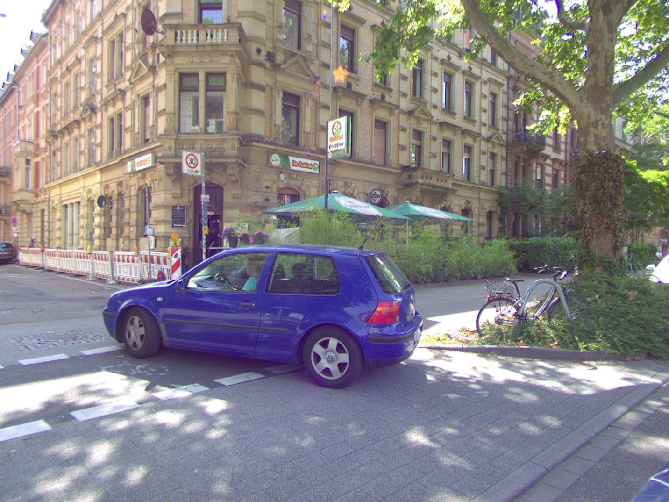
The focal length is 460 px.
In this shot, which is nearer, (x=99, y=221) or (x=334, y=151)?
(x=334, y=151)

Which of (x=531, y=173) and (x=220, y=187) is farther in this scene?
(x=531, y=173)

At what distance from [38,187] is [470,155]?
3039 cm

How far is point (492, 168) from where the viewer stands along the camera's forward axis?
3220 cm

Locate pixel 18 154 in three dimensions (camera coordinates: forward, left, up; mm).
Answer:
(33345, 24057, 7097)

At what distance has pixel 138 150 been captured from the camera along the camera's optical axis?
18.6 metres

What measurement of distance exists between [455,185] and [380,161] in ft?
21.9

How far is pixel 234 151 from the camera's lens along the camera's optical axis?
16359mm

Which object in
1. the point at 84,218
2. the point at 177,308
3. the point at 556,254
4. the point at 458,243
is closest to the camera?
the point at 177,308

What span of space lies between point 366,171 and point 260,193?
6.57 m

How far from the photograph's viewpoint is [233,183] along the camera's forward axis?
56.4 ft

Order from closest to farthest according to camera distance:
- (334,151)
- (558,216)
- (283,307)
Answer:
(283,307) < (334,151) < (558,216)

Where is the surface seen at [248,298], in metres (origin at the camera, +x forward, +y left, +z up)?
(5.03, 0.95, -0.51)

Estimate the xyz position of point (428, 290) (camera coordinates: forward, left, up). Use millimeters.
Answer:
(14434, -2821, -1138)

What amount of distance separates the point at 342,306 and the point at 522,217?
3226 centimetres

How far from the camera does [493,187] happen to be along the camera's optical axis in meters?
30.8

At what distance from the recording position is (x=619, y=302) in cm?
769

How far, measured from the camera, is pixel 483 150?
3016 centimetres

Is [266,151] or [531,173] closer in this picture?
[266,151]

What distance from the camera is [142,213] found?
19.6 m

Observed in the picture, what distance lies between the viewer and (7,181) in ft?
136

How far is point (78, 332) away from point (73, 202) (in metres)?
23.5

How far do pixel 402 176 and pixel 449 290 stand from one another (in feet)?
35.6
